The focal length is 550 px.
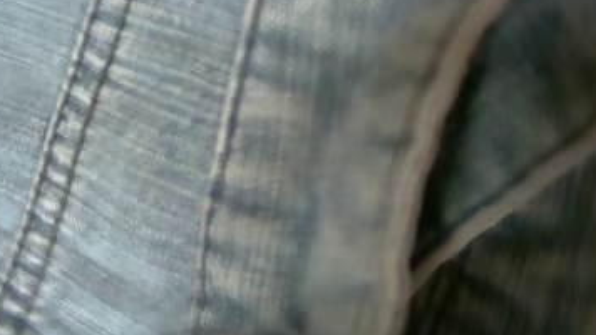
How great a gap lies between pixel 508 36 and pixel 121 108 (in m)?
0.103

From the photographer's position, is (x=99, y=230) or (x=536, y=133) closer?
(x=536, y=133)

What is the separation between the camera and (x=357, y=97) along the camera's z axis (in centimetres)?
13.3

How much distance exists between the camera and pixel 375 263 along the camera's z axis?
13.5 centimetres

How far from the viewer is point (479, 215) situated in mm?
129

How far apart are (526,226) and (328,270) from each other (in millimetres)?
47

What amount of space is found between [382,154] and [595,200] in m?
0.045

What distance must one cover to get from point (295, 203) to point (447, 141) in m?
0.039

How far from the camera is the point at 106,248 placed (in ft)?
0.541

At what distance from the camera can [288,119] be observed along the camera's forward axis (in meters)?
0.139

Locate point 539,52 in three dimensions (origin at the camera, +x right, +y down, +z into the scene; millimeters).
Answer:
(51, -24, 122)

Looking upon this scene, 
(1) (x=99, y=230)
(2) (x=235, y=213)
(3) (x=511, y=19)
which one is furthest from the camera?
(1) (x=99, y=230)

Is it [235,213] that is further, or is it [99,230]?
[99,230]

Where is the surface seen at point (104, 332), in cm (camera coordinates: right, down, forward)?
(-6.2, 5.3, 16.7)

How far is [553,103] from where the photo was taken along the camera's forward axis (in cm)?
12.3

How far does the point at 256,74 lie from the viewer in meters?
0.141

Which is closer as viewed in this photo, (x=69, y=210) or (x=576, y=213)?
(x=576, y=213)

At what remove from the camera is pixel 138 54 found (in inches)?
6.00

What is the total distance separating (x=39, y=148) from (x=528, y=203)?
0.142m

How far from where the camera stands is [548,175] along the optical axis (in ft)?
0.407

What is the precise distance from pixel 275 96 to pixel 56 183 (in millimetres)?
81

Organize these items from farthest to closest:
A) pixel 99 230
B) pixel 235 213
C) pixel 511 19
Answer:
pixel 99 230, pixel 235 213, pixel 511 19

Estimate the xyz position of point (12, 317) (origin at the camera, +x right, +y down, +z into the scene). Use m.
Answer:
(-0.100, 0.053, 0.180)
